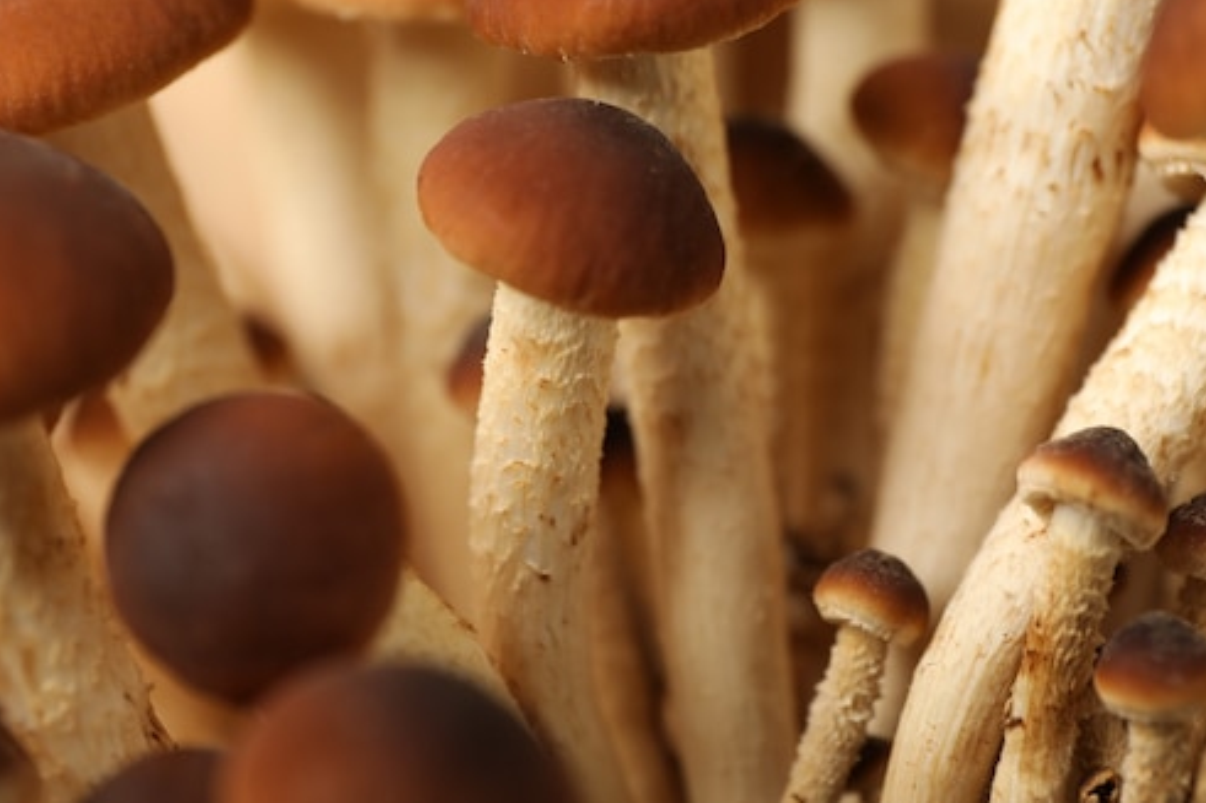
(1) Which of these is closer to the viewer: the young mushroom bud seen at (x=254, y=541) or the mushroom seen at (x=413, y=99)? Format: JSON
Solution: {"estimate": "young mushroom bud"}
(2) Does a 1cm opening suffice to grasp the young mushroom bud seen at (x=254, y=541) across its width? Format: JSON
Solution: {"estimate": false}
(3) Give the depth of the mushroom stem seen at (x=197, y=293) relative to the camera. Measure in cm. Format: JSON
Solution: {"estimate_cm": 24.7}
